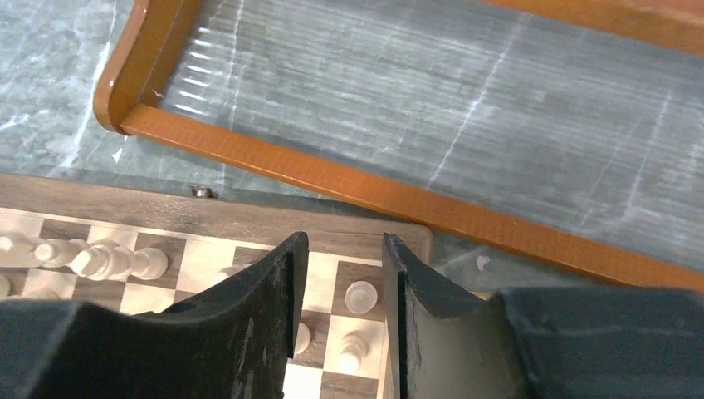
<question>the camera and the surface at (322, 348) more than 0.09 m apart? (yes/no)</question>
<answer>Yes.</answer>
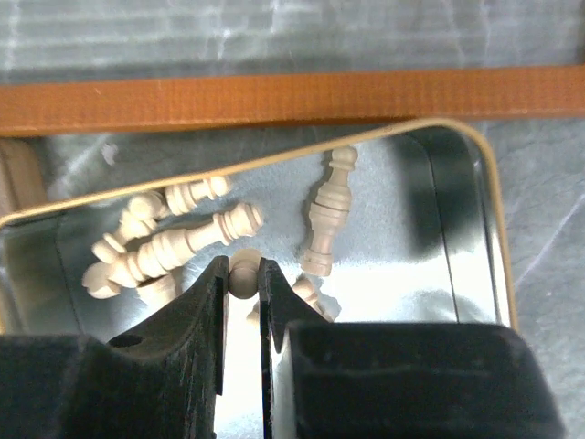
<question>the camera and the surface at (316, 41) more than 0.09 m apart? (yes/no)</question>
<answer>Yes.</answer>
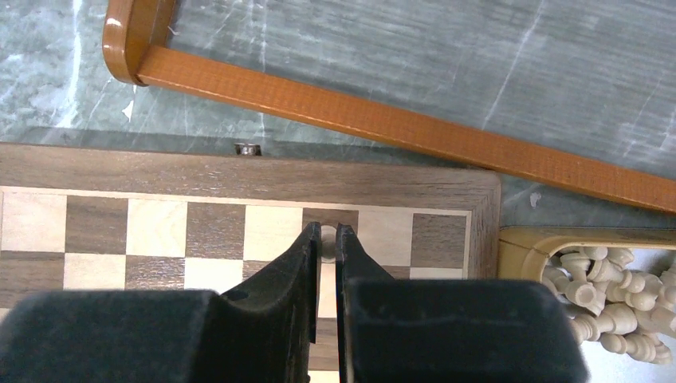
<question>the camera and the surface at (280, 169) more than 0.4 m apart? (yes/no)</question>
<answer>No.</answer>
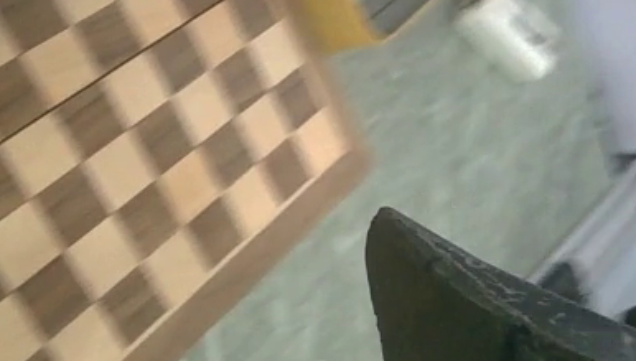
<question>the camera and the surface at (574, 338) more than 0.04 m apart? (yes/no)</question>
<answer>Yes.</answer>
